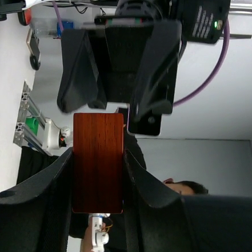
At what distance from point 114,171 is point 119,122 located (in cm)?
2.8

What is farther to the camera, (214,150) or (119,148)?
(214,150)

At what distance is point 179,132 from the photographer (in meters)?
2.51

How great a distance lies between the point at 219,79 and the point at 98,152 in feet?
5.03

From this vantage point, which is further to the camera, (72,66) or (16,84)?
(16,84)

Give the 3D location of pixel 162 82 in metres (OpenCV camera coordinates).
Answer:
(0.032, -0.039, 0.203)

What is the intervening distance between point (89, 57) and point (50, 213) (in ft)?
0.44

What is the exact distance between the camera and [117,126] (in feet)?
0.42

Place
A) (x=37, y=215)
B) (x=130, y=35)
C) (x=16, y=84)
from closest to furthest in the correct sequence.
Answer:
(x=37, y=215)
(x=130, y=35)
(x=16, y=84)

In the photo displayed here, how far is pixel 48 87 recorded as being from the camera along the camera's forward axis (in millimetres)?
1399

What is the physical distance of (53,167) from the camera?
0.331 feet

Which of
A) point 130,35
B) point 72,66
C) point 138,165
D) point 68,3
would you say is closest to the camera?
point 138,165

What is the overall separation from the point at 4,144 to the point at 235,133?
2.48 meters

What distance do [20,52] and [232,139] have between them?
2.64m

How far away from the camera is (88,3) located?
0.66 meters

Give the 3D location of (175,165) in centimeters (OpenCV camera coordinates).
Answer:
(57.8, 46.4, 268.8)

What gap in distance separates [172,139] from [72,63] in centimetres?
267.0

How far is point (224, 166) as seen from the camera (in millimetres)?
2728

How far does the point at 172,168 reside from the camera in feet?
8.78

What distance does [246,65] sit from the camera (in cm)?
135.7

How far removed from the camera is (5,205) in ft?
0.14

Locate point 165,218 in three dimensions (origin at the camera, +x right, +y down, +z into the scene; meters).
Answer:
(0.007, 0.016, 0.039)
